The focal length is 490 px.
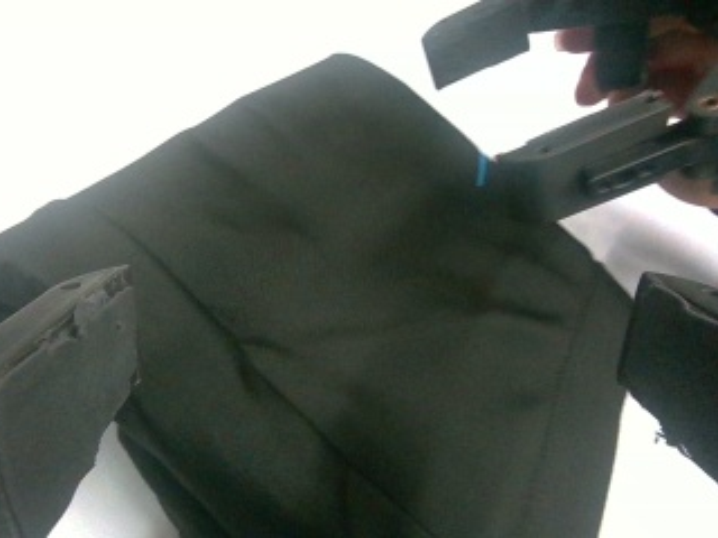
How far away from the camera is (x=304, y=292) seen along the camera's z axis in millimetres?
161

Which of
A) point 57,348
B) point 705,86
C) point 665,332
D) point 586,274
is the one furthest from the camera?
point 586,274

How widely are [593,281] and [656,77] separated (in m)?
0.08

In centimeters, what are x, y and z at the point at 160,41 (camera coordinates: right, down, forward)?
(-9.6, -11.0, 23.0)

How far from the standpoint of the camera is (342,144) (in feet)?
0.68

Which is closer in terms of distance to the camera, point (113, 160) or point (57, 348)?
point (57, 348)

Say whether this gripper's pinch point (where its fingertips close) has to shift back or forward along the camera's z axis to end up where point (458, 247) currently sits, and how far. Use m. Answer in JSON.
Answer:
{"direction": "forward", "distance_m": 0.084}

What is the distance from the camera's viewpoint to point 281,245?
6.65 inches

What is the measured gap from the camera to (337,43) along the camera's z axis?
27.7 centimetres

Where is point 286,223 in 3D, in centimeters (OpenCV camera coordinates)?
(-2.7, -1.7, 17.5)

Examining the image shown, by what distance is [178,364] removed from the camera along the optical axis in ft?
0.42

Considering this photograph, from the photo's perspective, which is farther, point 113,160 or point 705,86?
point 113,160

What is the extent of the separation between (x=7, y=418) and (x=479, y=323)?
15.2 centimetres

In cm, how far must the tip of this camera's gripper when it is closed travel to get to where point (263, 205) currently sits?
7.9

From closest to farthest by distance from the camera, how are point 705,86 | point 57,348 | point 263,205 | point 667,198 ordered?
point 57,348 < point 705,86 < point 263,205 < point 667,198

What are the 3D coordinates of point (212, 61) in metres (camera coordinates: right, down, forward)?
(-0.072, -0.101, 0.234)

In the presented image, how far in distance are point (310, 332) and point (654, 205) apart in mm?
243

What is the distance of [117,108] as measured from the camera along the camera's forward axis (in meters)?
0.20

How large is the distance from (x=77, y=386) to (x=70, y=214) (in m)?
0.08

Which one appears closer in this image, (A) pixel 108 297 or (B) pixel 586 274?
(A) pixel 108 297

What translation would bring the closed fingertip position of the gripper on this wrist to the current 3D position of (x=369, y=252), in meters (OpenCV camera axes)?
(0.000, -0.014, 0.068)

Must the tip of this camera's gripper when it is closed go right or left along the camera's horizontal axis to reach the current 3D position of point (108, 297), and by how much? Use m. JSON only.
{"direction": "left", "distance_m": 0.043}

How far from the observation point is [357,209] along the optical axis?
191mm

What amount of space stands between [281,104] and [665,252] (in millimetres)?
217

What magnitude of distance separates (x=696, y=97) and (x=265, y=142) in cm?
13.8

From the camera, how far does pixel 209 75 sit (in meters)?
0.23

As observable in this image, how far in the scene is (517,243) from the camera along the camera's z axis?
0.21 meters
